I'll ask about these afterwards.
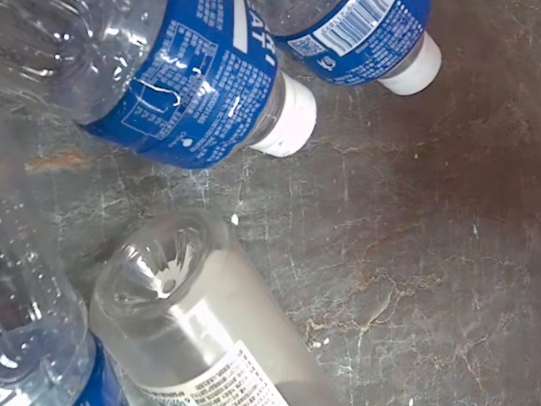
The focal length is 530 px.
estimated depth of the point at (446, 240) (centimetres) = 39.4
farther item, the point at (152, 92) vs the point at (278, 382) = point at (278, 382)
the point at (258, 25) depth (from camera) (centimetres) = 16.9
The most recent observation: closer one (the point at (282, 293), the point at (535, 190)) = point at (282, 293)
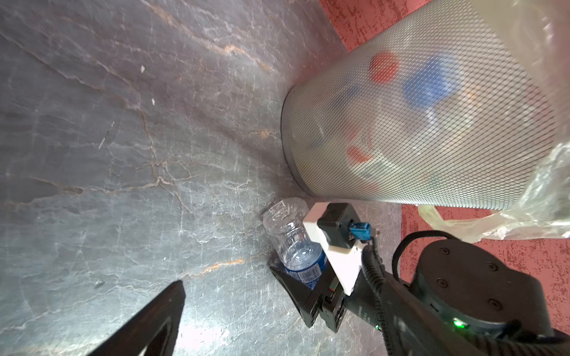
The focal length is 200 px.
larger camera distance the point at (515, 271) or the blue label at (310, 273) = blue label at (310, 273)
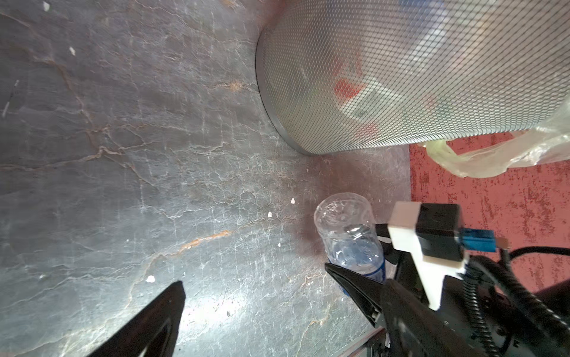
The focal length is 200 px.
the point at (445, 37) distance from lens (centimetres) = 14.2
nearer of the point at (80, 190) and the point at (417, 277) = point at (80, 190)
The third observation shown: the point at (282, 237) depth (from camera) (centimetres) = 28.6
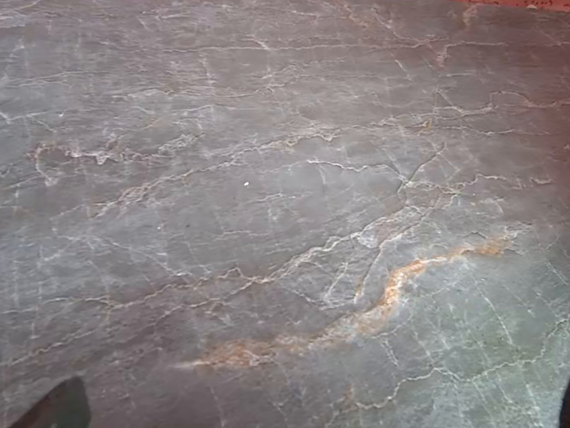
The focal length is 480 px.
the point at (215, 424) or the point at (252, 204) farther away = point at (252, 204)
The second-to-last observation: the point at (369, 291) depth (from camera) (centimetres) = 20.3
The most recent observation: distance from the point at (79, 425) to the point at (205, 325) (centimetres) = 11.2
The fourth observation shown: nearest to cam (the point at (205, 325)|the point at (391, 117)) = point at (205, 325)
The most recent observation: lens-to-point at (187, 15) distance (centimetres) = 34.7
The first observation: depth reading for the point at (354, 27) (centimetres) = 21.7
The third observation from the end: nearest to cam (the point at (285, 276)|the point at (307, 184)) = point at (285, 276)
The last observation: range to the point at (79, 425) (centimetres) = 10.3
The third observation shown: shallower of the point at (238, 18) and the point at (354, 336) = point at (238, 18)
